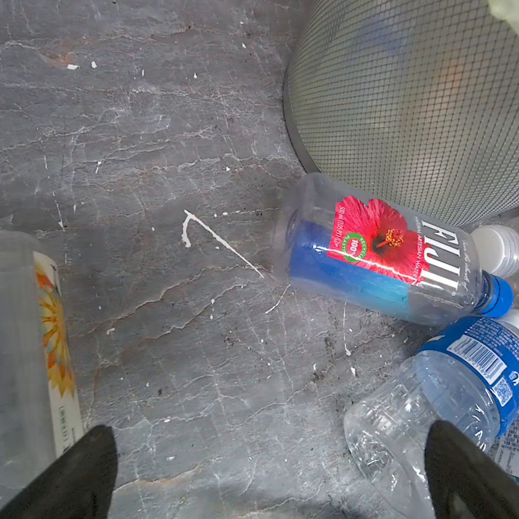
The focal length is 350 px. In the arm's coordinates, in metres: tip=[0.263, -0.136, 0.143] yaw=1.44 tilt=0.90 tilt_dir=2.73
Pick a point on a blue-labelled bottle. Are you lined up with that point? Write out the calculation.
Blue-labelled bottle: pixel (457, 400)
Going straight down, the gripper lands at: (201, 424)
Offset right in the picture ≈ 0.135 m
Offset up in the picture ≈ 0.012 m
Picture right, in the arm's axes = (cos(yaw), sin(yaw)) = (cos(1.44), sin(1.44)) = (0.130, 0.991)
Picture up, in the arm's axes = (-sin(yaw), cos(yaw)) = (-0.991, 0.130)
Move = offset right · picture right + offset up · picture up = 0.135 · (0.130, 0.991) + 0.012 · (-0.991, 0.130) = (0.006, 0.135) m
Target = tip + move = (0.263, -0.136) + (0.006, 0.135) = (0.269, -0.001) m
Distance to move = √(0.006² + 0.135²) = 0.135 m
Lined up (within 0.02 m)? 0.135 ≥ 0.02, so no
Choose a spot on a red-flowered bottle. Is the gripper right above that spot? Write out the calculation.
Red-flowered bottle: pixel (386, 258)
Going straight down, the gripper lands at: (201, 424)
Offset right in the picture ≈ 0.091 m
Offset up in the picture ≈ 0.084 m
Picture right, in the arm's axes = (cos(yaw), sin(yaw)) = (cos(1.44), sin(1.44)) = (0.130, 0.991)
Picture up, in the arm's axes = (-sin(yaw), cos(yaw)) = (-0.991, 0.130)
Move = offset right · picture right + offset up · picture up = 0.091 · (0.130, 0.991) + 0.084 · (-0.991, 0.130) = (-0.071, 0.101) m
Target = tip + move = (0.263, -0.136) + (-0.071, 0.101) = (0.192, -0.035) m
Distance to move = √((-0.071)² + 0.101²) = 0.123 m
Lined up (within 0.02 m)? 0.123 ≥ 0.02, so no
